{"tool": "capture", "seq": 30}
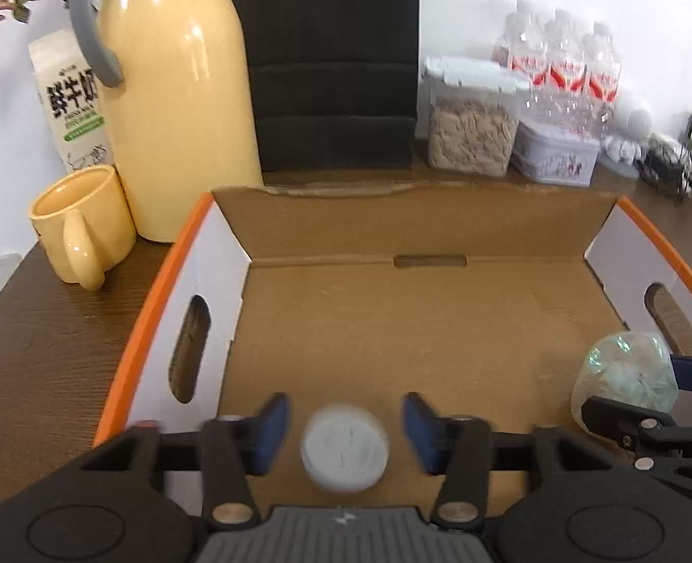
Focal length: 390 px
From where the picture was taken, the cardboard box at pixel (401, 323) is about 250 millimetres away.
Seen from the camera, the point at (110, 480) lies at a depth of 58 millimetres.
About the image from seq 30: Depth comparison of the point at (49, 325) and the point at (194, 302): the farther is the point at (49, 325).
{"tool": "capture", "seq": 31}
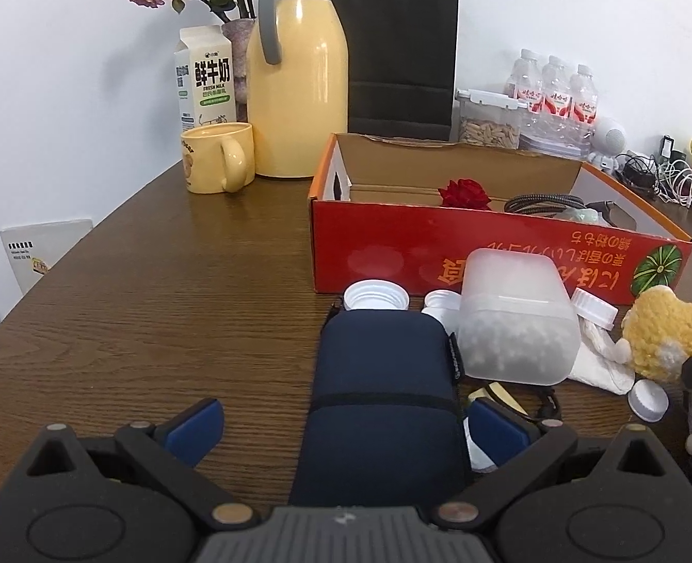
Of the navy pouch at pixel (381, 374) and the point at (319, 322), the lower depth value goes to the navy pouch at pixel (381, 374).
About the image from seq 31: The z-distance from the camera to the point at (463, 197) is 379 millimetres.
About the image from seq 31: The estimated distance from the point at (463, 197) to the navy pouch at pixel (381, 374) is 267 millimetres.
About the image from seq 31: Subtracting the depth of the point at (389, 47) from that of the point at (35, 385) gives -338 millimetres.
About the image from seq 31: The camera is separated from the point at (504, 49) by 591 millimetres.
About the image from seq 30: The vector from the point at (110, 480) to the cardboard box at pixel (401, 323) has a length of 209 millimetres.
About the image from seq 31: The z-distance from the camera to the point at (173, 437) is 96 millimetres.
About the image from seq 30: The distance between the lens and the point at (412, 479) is 172 millimetres.
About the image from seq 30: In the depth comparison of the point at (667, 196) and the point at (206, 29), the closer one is the point at (206, 29).
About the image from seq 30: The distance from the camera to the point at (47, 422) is 188 millimetres.
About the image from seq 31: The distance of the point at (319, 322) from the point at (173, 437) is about 158 millimetres.
